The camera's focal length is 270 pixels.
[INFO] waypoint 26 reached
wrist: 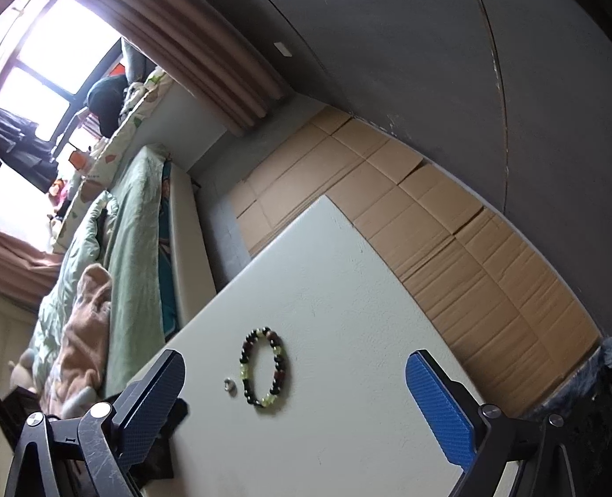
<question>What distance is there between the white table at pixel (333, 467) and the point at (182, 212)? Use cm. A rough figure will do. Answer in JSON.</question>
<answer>{"estimate_cm": 111}</answer>
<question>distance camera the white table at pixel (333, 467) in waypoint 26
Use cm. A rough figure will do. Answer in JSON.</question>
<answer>{"estimate_cm": 15}</answer>
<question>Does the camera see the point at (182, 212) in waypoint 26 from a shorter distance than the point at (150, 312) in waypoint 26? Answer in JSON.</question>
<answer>{"estimate": false}</answer>
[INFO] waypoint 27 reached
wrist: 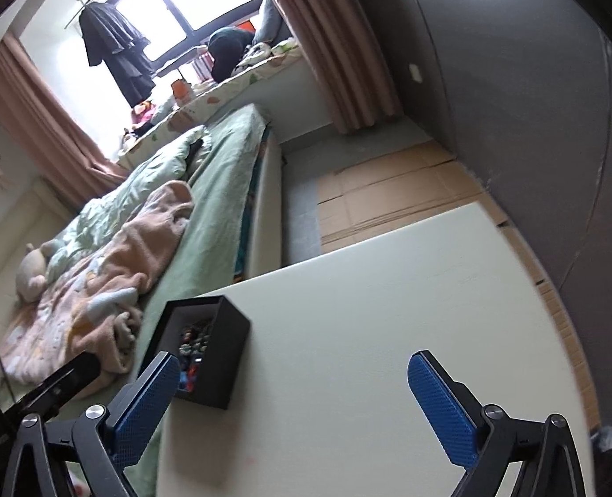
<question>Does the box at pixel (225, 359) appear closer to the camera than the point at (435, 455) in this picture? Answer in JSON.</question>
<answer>{"estimate": false}</answer>
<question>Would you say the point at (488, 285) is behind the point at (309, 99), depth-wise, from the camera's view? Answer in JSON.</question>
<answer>{"estimate": false}</answer>
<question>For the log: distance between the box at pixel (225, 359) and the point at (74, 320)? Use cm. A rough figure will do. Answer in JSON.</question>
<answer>{"estimate_cm": 33}</answer>
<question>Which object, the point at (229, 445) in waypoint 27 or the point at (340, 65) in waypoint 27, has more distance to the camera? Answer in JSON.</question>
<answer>{"estimate": "point at (340, 65) in waypoint 27"}</answer>
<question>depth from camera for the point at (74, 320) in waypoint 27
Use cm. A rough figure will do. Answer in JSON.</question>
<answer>{"estimate_cm": 34}</answer>
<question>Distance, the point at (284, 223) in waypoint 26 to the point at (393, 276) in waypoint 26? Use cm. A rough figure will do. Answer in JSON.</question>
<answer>{"estimate_cm": 81}</answer>
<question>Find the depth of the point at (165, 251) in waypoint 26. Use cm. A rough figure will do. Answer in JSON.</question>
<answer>{"estimate_cm": 80}</answer>
